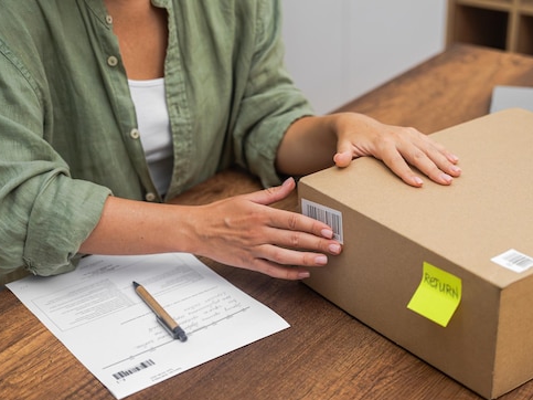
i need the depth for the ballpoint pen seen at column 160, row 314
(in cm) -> 146.5 centimeters.
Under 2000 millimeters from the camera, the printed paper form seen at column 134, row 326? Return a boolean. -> True
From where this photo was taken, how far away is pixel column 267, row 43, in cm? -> 181.8 centimeters.
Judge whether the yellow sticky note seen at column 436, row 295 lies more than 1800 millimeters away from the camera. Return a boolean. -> False
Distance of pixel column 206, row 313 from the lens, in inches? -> 58.3 inches.
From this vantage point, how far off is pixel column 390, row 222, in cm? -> 137.3 centimeters.
